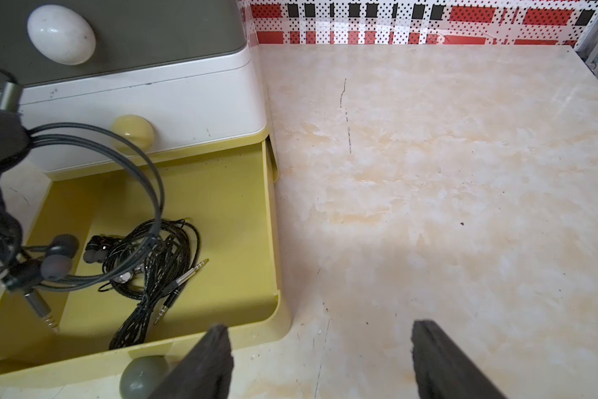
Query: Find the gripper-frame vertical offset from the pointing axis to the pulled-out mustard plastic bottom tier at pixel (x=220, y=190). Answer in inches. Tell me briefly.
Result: The gripper should go 2.2 inches down.
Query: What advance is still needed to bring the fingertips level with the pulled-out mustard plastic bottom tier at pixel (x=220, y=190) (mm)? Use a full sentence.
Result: For the fingertips to be even with the pulled-out mustard plastic bottom tier at pixel (x=220, y=190), the arm must advance 211 millimeters.
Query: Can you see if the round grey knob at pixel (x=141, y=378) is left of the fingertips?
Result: yes
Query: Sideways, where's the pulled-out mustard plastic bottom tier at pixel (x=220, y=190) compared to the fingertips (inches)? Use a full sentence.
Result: The arm's lateral step to align the jaws with the pulled-out mustard plastic bottom tier at pixel (x=220, y=190) is 4.4 inches left.
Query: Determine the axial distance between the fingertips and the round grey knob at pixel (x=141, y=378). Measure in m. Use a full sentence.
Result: Along where the gripper points, the separation between its tips and the round grey knob at pixel (x=141, y=378) is 0.048 meters.
